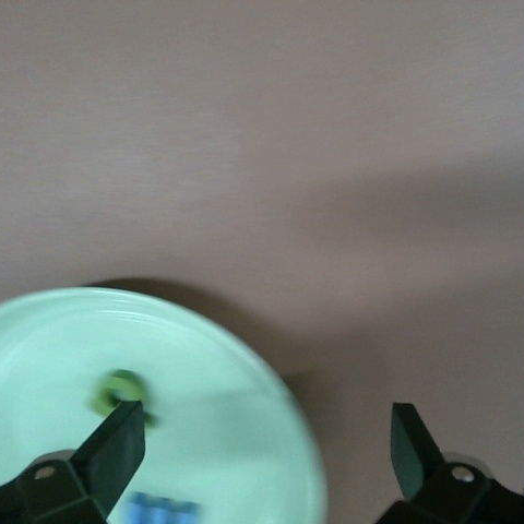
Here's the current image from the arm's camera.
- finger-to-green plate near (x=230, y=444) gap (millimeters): 62
